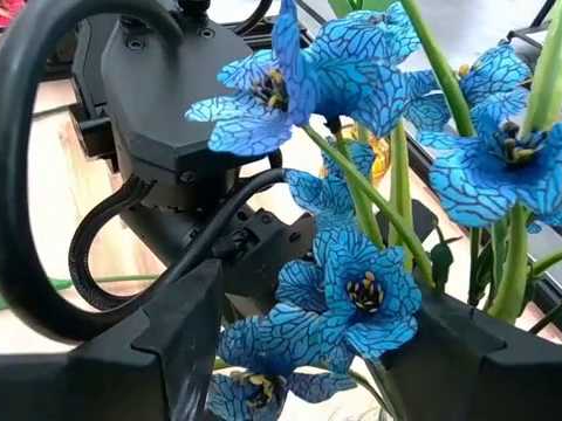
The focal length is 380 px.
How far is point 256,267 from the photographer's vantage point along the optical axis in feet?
0.554

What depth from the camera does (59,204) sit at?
0.390 metres

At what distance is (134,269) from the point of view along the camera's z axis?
0.354 meters

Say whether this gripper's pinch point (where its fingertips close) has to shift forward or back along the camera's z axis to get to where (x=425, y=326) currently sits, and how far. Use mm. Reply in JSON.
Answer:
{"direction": "back", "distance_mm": 31}

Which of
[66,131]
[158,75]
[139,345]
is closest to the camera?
[139,345]

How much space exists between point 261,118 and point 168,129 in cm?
5.0

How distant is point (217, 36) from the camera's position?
15.3 cm

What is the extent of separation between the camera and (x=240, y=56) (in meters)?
0.149

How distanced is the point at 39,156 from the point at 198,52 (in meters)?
0.381

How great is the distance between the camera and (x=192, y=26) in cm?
15.4

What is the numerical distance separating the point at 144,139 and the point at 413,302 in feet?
0.324

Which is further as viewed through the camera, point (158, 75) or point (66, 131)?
point (66, 131)

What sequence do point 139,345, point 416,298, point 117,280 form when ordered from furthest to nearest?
point 117,280, point 416,298, point 139,345

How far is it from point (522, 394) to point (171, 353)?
0.055 meters

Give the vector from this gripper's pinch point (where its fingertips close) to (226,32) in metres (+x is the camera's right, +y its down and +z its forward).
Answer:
(-0.027, -0.093, 0.046)

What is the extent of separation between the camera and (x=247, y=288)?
0.551 ft

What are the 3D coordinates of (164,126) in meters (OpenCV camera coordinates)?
(-0.040, -0.029, 0.129)

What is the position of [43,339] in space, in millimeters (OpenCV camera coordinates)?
(-196, 107, 298)

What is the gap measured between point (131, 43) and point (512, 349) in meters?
0.153

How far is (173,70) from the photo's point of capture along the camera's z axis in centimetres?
14.0

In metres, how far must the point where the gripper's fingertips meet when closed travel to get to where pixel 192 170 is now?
0.056

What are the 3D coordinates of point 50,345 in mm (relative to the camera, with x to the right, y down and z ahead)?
(-189, 111, 297)

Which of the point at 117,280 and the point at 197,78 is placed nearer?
the point at 197,78

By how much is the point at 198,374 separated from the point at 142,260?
29.9cm

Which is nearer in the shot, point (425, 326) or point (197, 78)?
point (425, 326)

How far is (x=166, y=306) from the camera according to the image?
7.3cm

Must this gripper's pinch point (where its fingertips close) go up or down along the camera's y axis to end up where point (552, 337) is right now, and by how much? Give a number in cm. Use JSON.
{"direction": "down", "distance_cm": 10.3}
